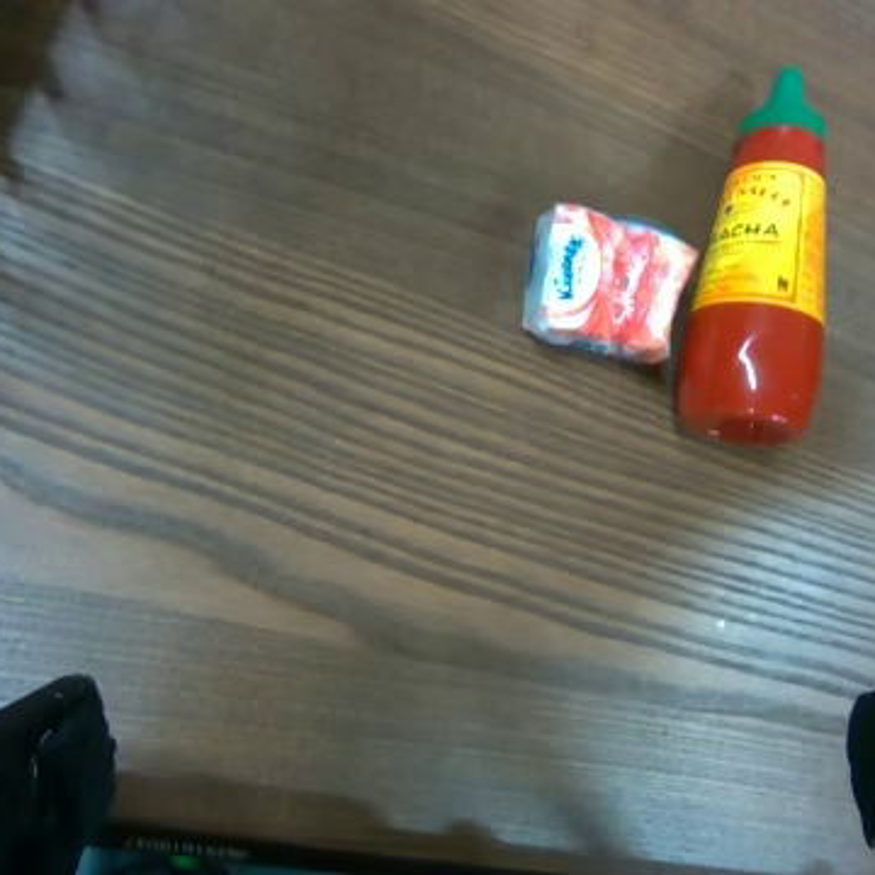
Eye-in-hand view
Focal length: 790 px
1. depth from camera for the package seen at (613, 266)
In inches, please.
13.2 inches.
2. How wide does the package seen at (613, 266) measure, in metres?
0.065 metres.
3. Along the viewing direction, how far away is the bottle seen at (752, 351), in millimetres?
334 millimetres.
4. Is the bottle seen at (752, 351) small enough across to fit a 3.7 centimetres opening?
No.
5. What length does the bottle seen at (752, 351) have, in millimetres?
172 millimetres.
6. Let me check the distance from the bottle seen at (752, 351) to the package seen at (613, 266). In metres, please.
0.069 metres.
